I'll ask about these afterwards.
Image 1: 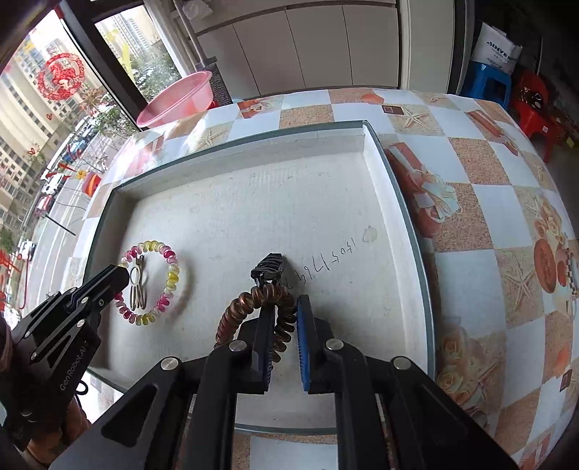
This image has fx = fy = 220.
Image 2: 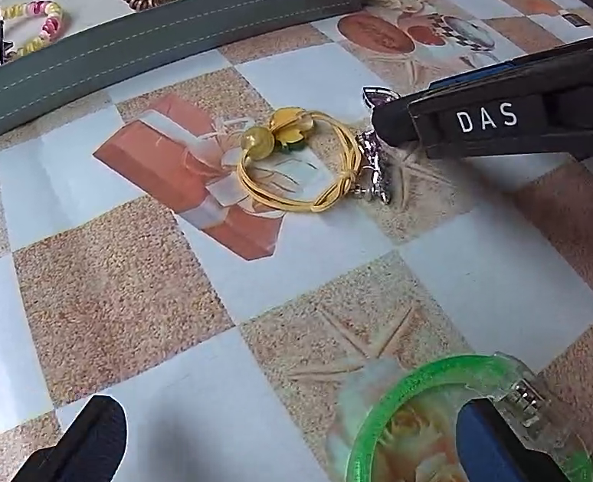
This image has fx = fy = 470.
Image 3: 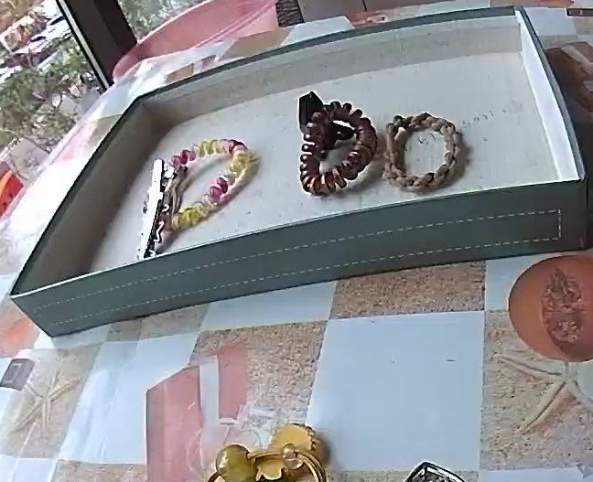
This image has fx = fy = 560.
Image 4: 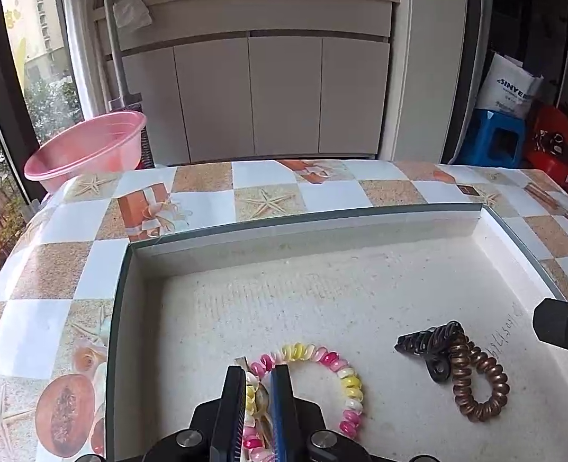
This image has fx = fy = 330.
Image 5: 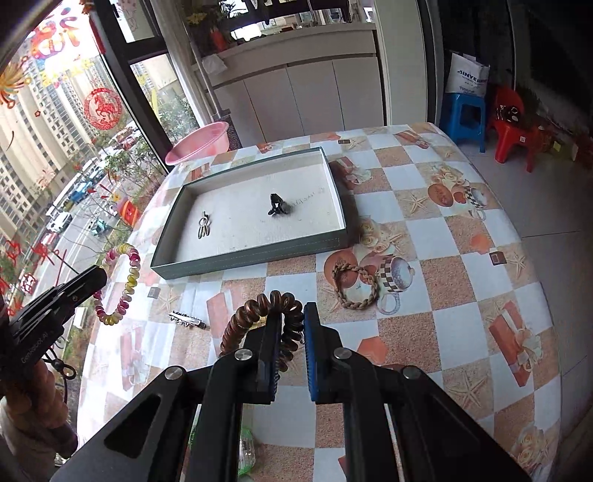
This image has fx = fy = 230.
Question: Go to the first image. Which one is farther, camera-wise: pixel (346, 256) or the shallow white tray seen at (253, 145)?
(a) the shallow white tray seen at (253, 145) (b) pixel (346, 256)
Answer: (a) the shallow white tray seen at (253, 145)

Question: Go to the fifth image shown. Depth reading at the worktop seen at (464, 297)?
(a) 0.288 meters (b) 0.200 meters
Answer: (b) 0.200 meters

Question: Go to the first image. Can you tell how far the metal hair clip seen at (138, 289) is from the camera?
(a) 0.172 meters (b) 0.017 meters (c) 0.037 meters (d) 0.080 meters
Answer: (a) 0.172 meters

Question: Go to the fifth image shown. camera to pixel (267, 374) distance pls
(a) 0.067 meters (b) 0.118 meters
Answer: (a) 0.067 meters

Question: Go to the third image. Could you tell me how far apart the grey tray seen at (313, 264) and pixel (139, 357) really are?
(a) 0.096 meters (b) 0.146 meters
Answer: (a) 0.096 meters

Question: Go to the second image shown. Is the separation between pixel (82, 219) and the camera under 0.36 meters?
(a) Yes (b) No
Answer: (a) Yes

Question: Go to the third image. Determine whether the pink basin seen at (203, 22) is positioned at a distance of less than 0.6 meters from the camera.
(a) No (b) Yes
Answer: (a) No

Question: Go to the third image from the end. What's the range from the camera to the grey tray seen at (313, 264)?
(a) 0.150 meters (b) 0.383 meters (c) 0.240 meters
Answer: (c) 0.240 meters

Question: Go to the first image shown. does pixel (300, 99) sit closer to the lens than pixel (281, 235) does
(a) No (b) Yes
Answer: (a) No

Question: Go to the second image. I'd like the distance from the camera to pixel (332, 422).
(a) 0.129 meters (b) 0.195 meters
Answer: (a) 0.129 meters

